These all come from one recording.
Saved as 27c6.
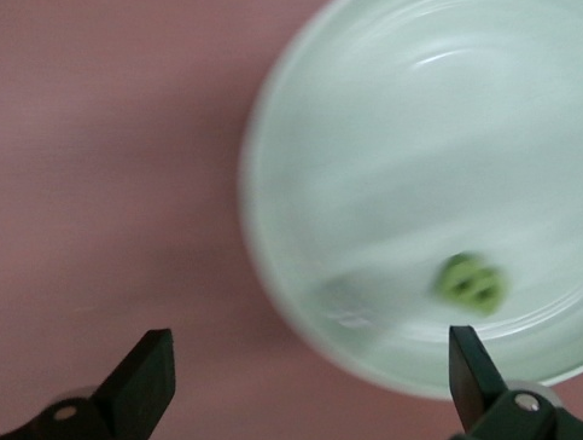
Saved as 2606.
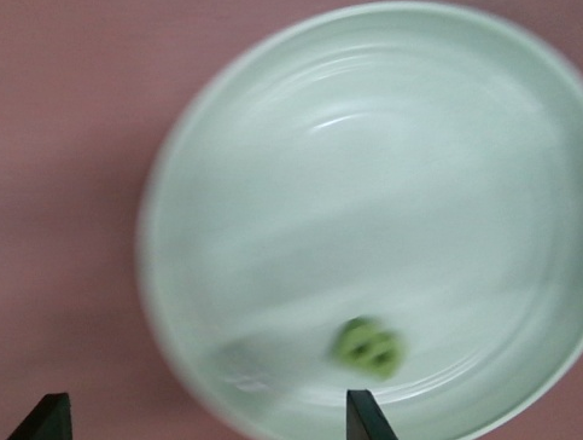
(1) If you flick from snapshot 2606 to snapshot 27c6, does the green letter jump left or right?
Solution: Right
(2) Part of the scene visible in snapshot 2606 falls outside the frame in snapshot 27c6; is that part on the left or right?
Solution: Right
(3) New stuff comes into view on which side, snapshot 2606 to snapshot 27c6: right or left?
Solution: Left
